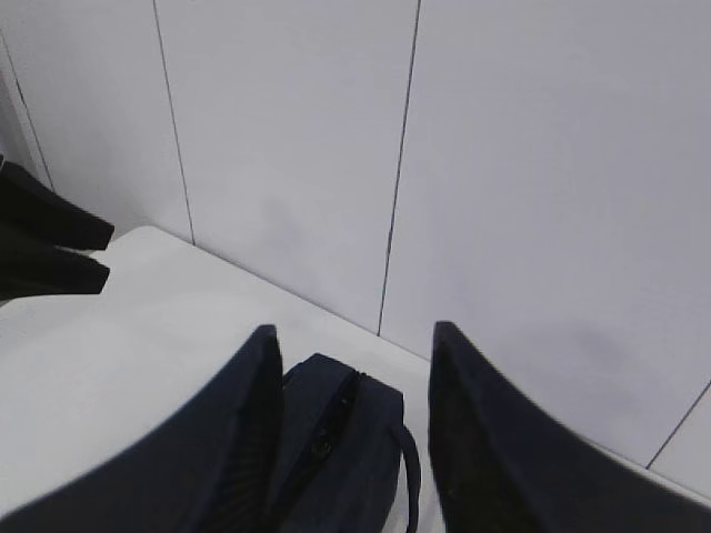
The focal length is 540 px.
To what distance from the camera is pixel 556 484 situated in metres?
0.06

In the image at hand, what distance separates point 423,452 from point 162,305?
18.48 inches

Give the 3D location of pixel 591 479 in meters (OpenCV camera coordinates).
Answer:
(0.028, 0.028, 0.065)

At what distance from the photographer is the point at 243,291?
2.991 ft

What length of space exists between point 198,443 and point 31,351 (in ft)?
2.81

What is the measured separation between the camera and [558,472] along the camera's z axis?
2.64 inches

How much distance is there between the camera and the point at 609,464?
69mm

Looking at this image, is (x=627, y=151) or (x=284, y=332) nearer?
(x=627, y=151)

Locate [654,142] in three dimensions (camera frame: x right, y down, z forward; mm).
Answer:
(244, -85, 452)

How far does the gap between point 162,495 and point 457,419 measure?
5.0 cm

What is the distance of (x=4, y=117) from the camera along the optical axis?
1.08 metres

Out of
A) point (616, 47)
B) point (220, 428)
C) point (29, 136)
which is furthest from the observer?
point (29, 136)

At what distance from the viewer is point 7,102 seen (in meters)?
1.07

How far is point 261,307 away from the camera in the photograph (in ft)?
2.90

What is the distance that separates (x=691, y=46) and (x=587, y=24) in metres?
0.08

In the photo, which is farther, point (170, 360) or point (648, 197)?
point (170, 360)

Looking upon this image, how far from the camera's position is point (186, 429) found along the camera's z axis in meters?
0.08
